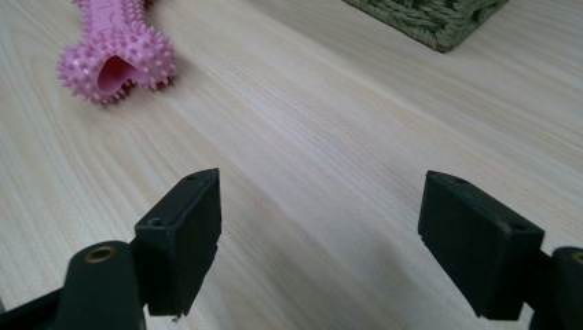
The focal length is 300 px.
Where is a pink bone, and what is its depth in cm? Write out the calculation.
Pixel: (117, 47)
Opposite edges: (62, 52), (173, 52)
Size in pixels = 173 - 62 = 111 px
Actual size ≈ 5.4 cm
Distance = focal length · actual size / size in pixels = 300 · 5.4 / 111 = 14.6 cm
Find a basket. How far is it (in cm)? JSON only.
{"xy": [433, 17], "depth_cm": 16.1}
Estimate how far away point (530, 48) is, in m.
0.167
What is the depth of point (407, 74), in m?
0.165
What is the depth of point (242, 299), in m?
0.117
